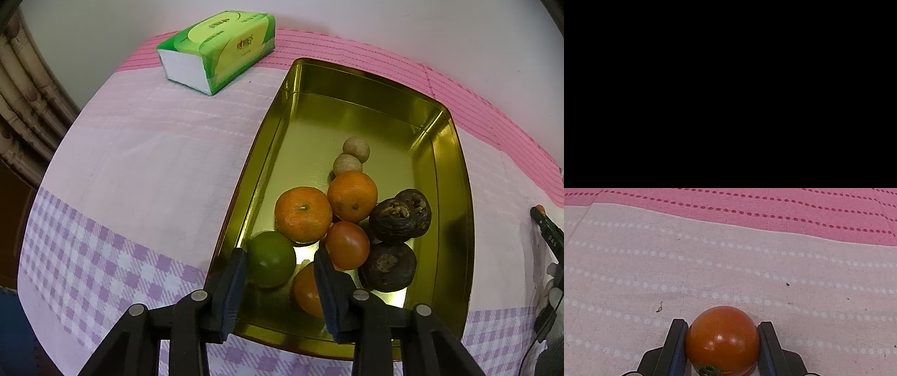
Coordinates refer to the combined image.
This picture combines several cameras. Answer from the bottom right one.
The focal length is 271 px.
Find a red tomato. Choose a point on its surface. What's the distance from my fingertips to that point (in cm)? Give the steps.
Where the fingertips would meet: at (723, 333), depth ≈ 12.9 cm
Red tomato: at (722, 338), depth ≈ 10.1 cm
Forward = object depth − fingertip depth = 10.1 − 12.9 = -2.8 cm
Right of the fingertips ≈ -0.1 cm
Down from the fingertips ≈ -0.6 cm
Distance = √(forward² + right² + down²) = √((-2.8)² + (-0.1)² + (-0.6)²) = 2.9 cm
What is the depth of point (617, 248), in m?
0.16
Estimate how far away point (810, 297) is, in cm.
14.5
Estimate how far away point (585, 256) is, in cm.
15.4
